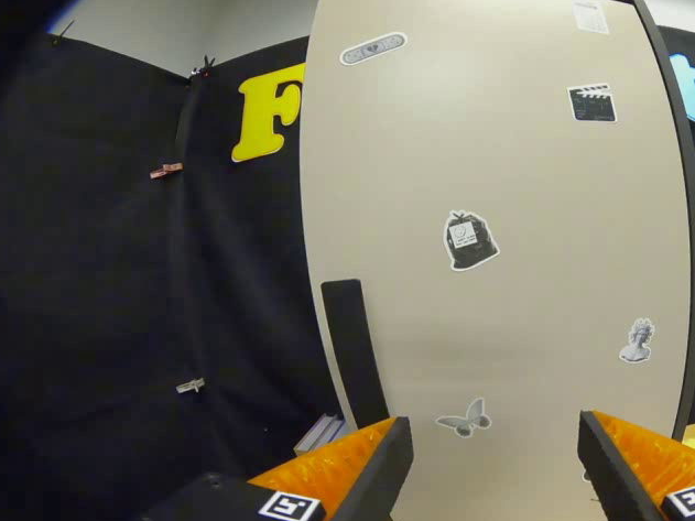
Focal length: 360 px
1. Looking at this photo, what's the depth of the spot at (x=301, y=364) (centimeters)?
The camera is 97.8 cm from the spot at (x=301, y=364).
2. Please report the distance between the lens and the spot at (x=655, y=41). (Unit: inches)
Its depth is about 7.9 in.
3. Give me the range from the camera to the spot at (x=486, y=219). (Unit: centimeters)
30.0 cm, roughly.
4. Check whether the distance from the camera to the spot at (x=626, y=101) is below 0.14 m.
no
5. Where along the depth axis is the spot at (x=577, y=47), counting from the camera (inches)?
Approximately 9.7 in.
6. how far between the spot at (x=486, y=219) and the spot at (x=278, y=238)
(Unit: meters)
Somewhere around 0.754 m.
